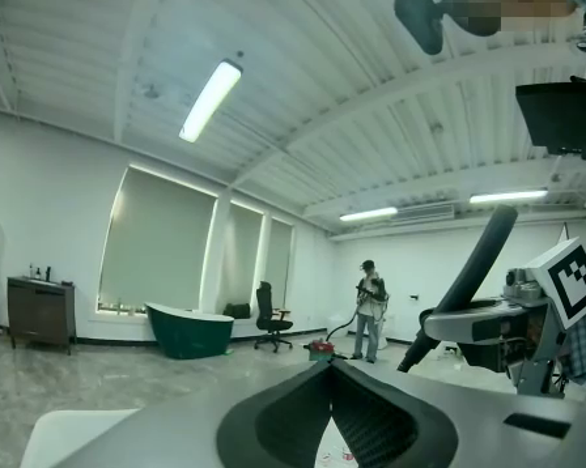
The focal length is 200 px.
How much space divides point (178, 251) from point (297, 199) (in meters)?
2.873

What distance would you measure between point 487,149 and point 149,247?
18.637 feet

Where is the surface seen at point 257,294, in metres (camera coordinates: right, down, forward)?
(-0.740, 1.204, 3.837)

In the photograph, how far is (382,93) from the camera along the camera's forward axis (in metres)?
1.703

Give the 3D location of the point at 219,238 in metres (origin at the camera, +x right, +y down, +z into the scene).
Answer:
(-1.543, 0.077, 4.081)

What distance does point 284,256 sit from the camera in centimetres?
511.0

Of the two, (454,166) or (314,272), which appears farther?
(314,272)

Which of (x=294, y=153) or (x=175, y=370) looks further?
(x=294, y=153)

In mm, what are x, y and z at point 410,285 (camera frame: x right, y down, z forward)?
(2943, 1271, 4316)

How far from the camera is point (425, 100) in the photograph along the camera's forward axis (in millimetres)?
1737

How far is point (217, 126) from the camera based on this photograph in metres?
2.752

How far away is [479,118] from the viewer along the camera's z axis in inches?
64.20

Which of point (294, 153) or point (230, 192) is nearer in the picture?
point (294, 153)

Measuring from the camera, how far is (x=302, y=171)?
3713mm

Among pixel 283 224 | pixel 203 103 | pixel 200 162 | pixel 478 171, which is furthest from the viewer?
pixel 283 224

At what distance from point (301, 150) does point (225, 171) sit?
5.561 feet

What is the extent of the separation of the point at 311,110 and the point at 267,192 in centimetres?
243.4

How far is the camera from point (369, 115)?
7.228ft

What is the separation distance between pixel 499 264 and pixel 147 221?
7125 millimetres

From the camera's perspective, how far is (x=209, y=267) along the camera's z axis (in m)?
3.856

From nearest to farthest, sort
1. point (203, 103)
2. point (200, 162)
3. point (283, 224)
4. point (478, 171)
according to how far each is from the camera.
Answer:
point (203, 103) < point (478, 171) < point (200, 162) < point (283, 224)

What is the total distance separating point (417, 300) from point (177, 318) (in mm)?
5009

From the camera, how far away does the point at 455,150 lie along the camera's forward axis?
7.447 feet
